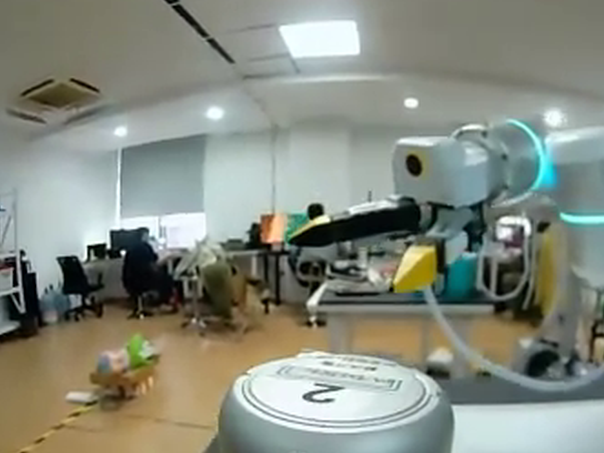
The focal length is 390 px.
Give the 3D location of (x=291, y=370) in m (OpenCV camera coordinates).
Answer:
(-0.003, 0.033, 0.084)

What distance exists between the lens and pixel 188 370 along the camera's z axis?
8.753 feet

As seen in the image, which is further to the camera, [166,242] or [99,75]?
[166,242]

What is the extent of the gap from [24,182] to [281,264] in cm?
364.9

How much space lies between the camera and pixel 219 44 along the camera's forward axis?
302.9cm

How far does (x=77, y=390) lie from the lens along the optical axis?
221.8cm

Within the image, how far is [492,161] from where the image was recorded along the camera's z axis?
14.48 inches

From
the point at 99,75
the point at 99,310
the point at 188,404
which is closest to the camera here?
the point at 188,404

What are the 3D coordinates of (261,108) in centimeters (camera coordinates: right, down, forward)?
(-51.2, -146.2, 456.9)

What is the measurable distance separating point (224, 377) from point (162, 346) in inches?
39.97

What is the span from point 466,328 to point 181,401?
1.75m

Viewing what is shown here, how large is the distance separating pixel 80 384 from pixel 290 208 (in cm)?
341.7

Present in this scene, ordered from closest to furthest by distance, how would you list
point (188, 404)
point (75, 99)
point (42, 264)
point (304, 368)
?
point (304, 368) → point (188, 404) → point (75, 99) → point (42, 264)

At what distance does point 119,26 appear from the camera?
2416mm

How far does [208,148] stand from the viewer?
532.0 cm

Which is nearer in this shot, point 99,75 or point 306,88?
point 99,75

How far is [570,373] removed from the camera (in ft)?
4.91

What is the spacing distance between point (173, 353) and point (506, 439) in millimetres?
3141

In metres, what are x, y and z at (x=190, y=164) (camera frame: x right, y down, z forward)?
(-1.578, -0.917, 5.291)

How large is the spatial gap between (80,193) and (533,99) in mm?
5856

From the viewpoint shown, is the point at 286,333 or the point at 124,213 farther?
the point at 124,213

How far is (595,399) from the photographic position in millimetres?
426

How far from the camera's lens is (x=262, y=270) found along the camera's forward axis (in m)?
5.01
